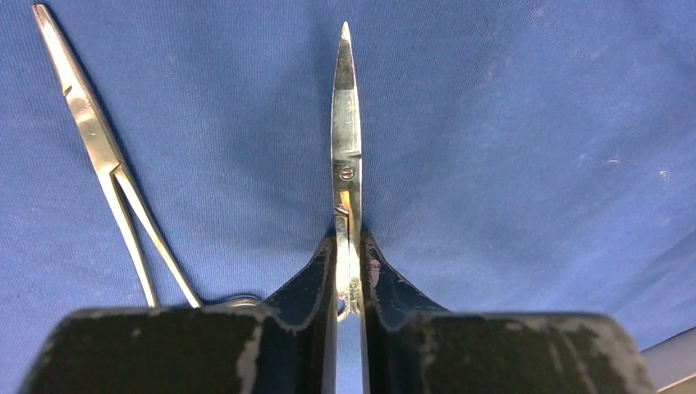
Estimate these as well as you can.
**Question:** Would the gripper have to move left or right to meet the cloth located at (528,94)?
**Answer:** Should be right.

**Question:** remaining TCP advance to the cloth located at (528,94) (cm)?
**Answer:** Something like 3.0 centimeters.

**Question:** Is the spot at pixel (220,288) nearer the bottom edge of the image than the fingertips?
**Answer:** Yes.

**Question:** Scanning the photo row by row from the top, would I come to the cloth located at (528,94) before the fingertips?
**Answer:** Yes.

